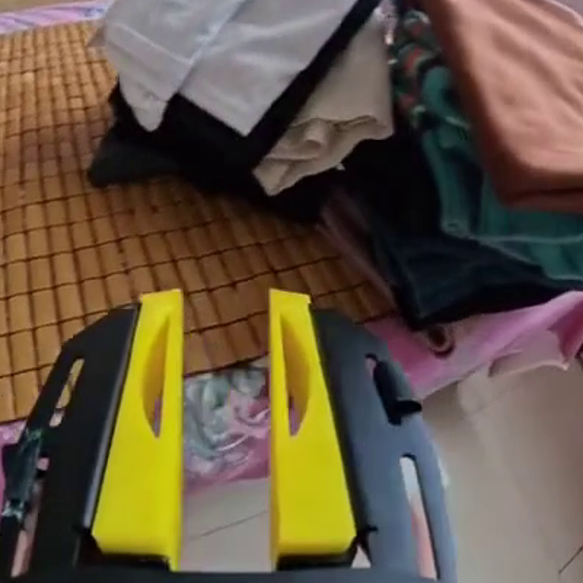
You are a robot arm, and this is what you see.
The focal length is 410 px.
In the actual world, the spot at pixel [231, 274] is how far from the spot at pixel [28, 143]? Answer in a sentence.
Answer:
Going straight from the spot at pixel [231, 274] to the spot at pixel [28, 143] covers 36.2 cm.
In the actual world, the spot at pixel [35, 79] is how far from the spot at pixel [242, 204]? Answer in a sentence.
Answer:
Going straight from the spot at pixel [35, 79] to the spot at pixel [242, 204] covers 46.7 cm.
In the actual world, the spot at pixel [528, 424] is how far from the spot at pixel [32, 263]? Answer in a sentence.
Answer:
Going straight from the spot at pixel [528, 424] to the spot at pixel [32, 263] covers 144.6 cm.
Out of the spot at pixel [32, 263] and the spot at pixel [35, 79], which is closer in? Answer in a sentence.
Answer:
Of the two, the spot at pixel [32, 263] and the spot at pixel [35, 79], the one nearest the camera is the spot at pixel [32, 263].
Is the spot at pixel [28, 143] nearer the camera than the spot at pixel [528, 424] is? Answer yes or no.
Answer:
yes
